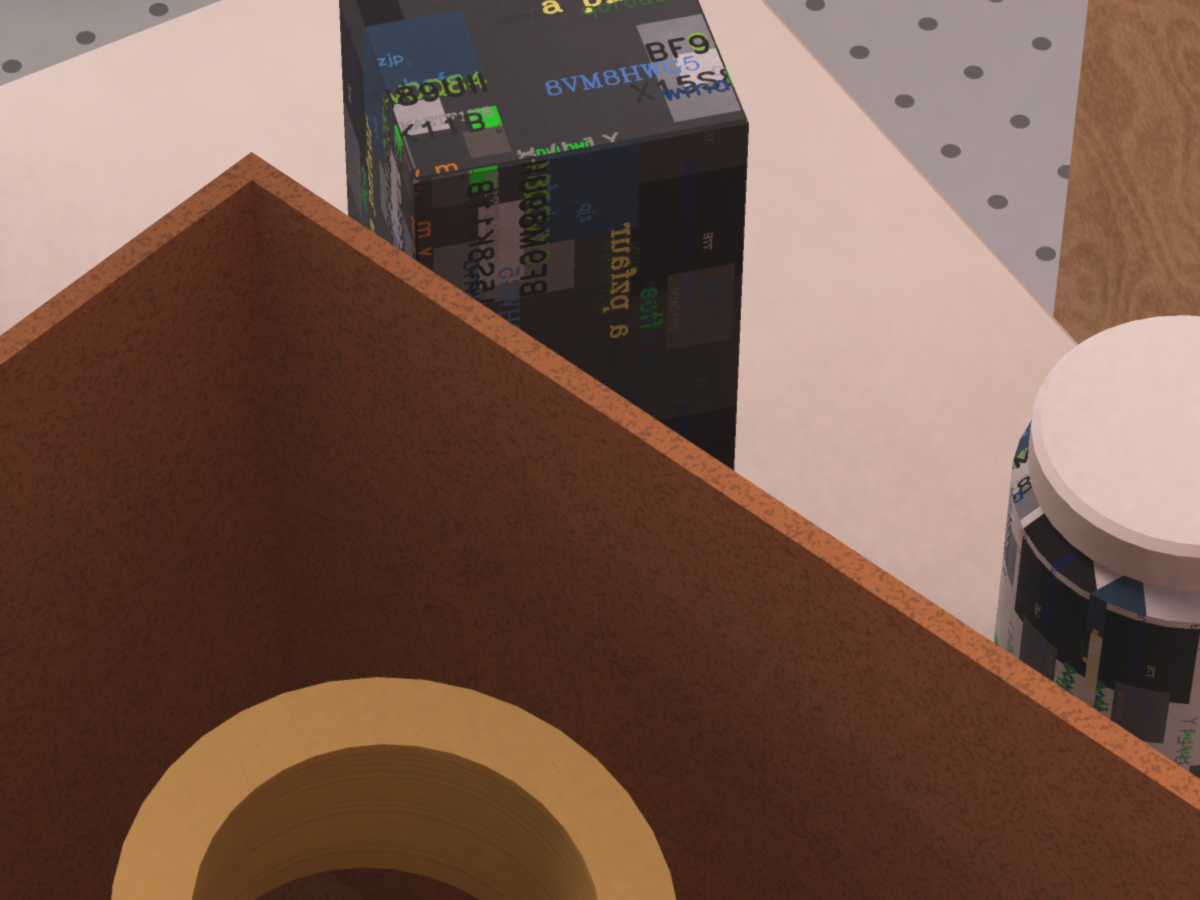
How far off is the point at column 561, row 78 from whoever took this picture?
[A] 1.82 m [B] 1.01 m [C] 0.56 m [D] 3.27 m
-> B
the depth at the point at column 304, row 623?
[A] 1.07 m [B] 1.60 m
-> A
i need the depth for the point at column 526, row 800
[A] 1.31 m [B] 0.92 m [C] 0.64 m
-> B
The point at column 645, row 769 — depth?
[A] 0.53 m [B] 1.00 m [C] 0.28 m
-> B
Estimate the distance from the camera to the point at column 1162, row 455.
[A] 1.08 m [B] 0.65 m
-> A
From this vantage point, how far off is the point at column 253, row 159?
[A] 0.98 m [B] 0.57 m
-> A
